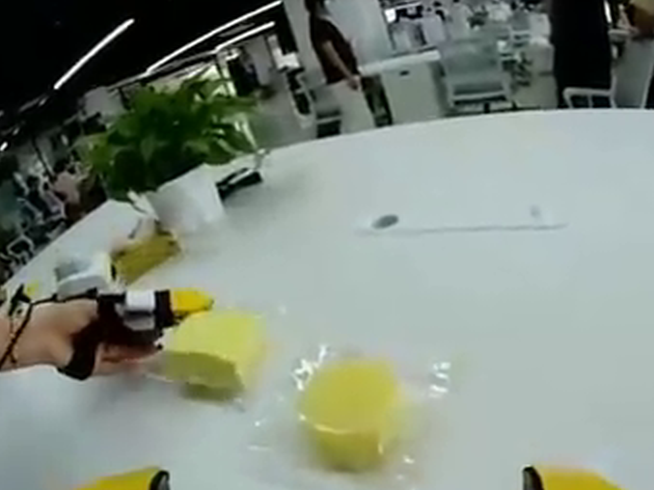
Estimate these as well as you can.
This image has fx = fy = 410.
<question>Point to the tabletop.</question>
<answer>653,282</answer>
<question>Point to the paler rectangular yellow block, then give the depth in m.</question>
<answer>213,348, 0.382 m</answer>
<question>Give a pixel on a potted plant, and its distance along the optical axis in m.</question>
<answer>174,149, 0.696 m</answer>
